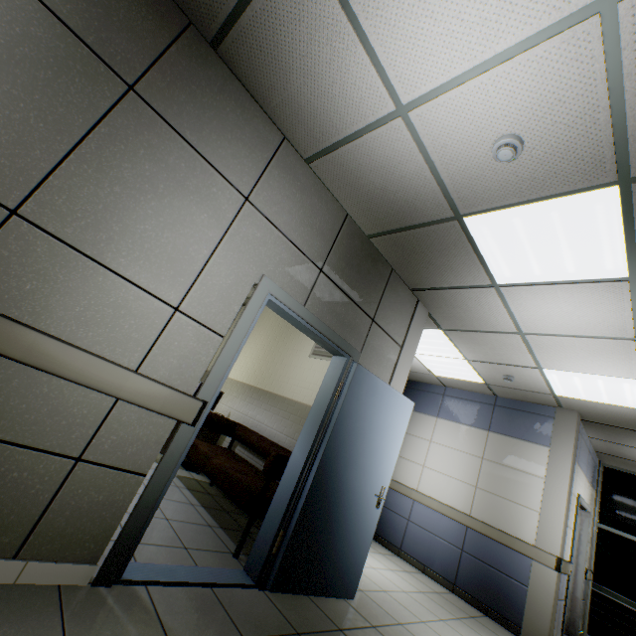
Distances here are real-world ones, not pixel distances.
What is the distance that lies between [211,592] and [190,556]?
0.44m

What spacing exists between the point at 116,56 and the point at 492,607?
291 inches

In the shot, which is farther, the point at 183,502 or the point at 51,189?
the point at 183,502

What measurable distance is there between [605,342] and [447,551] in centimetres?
424

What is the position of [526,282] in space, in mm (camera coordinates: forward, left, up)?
(3045, -1993, 338)

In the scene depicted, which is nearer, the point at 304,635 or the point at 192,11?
the point at 192,11

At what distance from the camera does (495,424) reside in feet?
19.2

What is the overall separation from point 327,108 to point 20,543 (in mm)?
3166

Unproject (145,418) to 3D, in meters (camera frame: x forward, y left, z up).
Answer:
(2.01, 1.09, -0.64)

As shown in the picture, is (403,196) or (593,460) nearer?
(403,196)

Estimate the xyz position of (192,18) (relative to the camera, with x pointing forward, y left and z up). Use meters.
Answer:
(2.10, 0.83, 1.98)

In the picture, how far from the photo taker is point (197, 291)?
2.21 metres

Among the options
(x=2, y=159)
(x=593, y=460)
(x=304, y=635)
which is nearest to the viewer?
(x=2, y=159)

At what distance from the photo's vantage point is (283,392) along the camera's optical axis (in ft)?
16.4

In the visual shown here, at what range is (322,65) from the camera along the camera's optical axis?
2029 mm

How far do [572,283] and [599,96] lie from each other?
1655mm

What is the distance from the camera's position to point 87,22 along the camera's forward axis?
1.77 metres

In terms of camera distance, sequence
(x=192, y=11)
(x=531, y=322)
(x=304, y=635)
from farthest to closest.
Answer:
(x=531, y=322), (x=304, y=635), (x=192, y=11)

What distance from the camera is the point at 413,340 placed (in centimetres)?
404

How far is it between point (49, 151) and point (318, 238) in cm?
192

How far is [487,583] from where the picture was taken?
15.8ft

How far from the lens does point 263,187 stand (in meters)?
2.55

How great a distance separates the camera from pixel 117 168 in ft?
6.18
